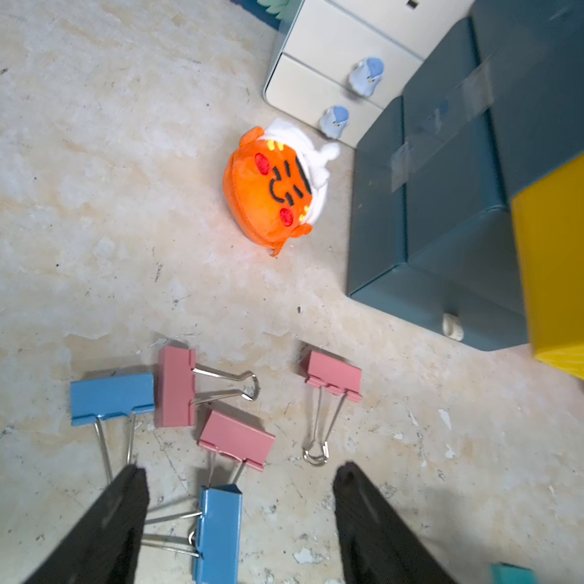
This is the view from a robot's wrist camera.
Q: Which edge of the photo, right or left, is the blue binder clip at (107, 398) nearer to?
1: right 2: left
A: 2
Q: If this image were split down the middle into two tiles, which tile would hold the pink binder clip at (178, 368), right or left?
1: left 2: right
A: 1
